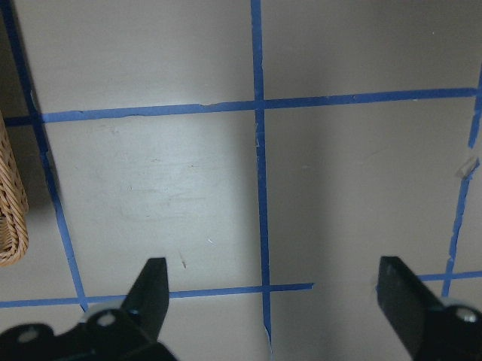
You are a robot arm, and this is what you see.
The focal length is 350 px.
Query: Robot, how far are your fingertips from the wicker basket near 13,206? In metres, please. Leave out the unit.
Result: 0.291
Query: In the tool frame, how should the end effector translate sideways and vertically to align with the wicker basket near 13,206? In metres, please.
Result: 0.237 left, 0.023 down
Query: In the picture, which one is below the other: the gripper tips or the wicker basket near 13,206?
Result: the gripper tips
